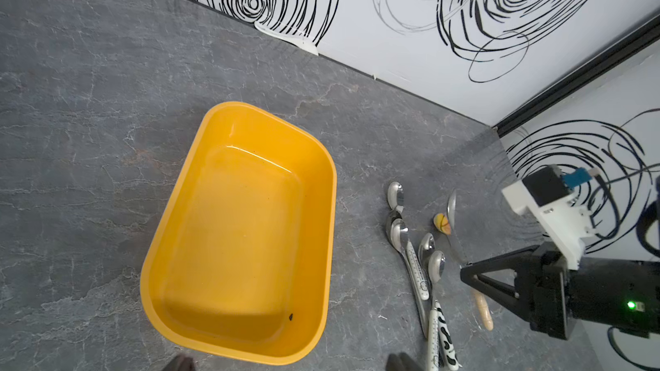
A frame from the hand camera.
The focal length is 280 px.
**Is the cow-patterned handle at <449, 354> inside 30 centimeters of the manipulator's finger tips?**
No.

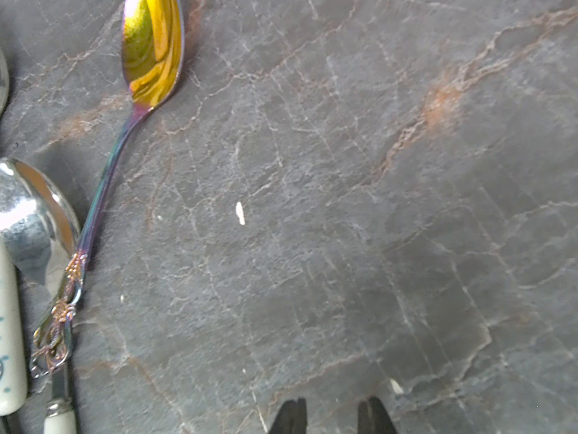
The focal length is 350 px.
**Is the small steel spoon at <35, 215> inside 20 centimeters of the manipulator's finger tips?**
Yes.

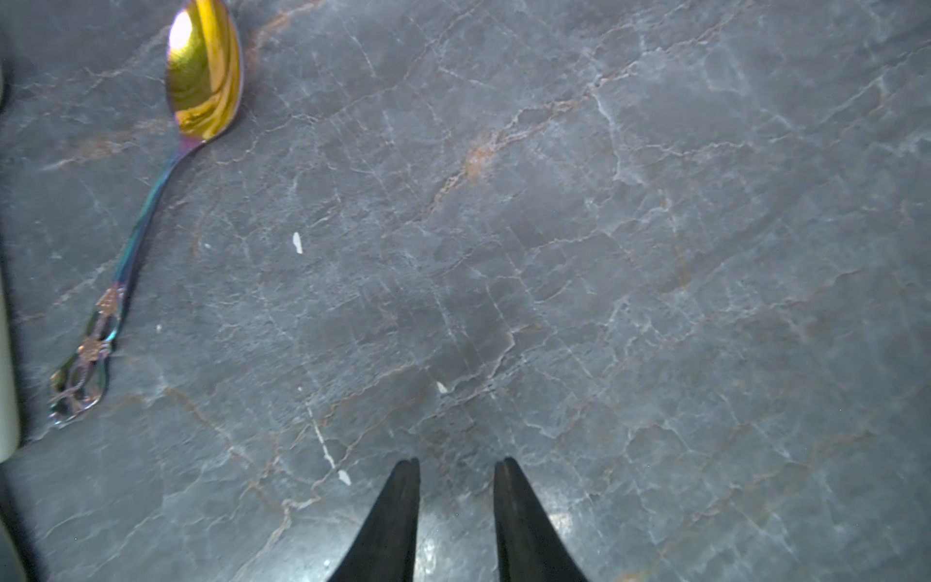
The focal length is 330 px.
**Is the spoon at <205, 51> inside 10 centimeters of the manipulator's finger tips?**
No.

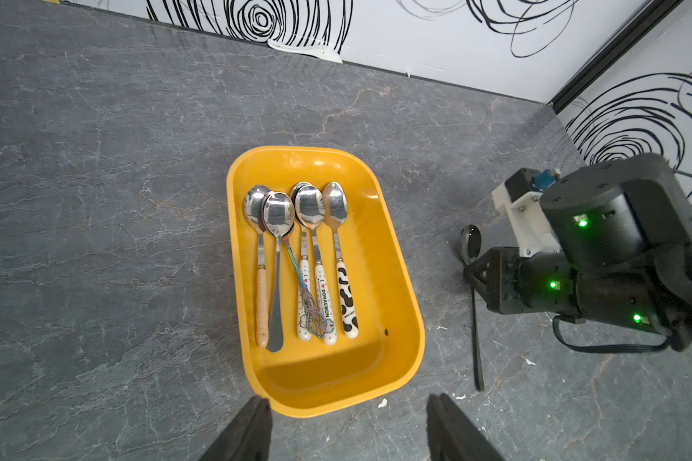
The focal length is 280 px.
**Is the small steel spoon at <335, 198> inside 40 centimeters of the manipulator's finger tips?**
Yes.

